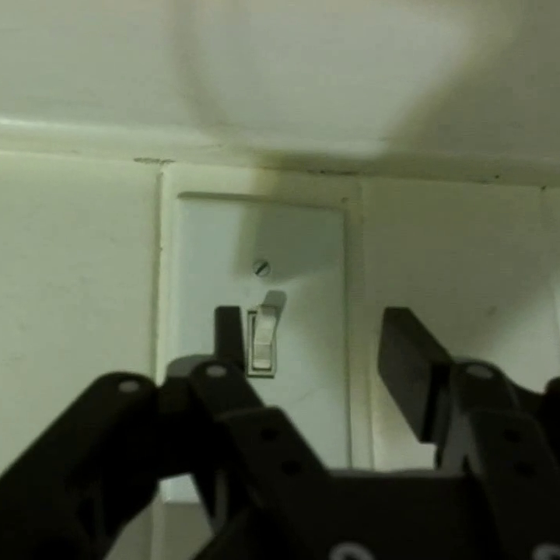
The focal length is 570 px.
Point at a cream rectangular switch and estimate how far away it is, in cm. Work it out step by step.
Position in the image: (258, 259)
Opposite edges: (166, 332), (346, 332)
Apparent size = 346 - 166 = 180 px
Actual size ~ 7.1 cm
Distance from the camera = focal length * actual size / apparent size = 570 * 7.1 / 180 = 22.5 cm
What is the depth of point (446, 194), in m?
0.245
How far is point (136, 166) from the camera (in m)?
0.231
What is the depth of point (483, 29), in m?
0.246
